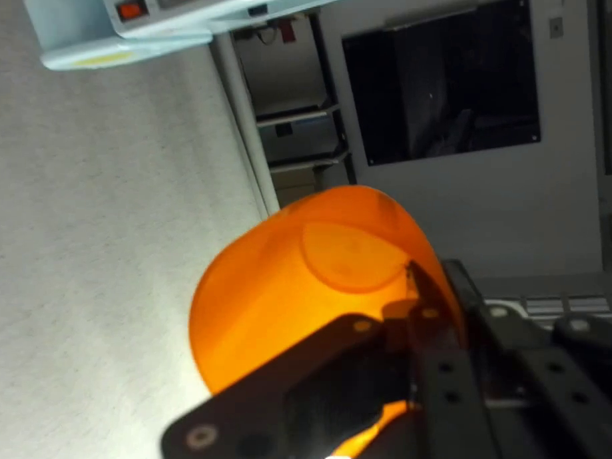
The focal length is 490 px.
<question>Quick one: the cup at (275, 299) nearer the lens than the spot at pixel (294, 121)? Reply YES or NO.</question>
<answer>YES</answer>
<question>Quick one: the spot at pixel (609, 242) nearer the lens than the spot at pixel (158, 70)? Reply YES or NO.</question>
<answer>NO</answer>
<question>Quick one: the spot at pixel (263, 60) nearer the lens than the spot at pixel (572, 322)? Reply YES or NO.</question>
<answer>NO</answer>
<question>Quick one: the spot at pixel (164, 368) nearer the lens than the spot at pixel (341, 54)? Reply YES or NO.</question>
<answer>YES</answer>
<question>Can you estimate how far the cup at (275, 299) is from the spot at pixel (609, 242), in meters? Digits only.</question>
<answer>4.2</answer>
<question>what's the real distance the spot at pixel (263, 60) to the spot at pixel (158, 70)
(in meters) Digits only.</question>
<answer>2.3</answer>
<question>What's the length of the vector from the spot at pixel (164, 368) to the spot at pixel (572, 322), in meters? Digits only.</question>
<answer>1.8</answer>
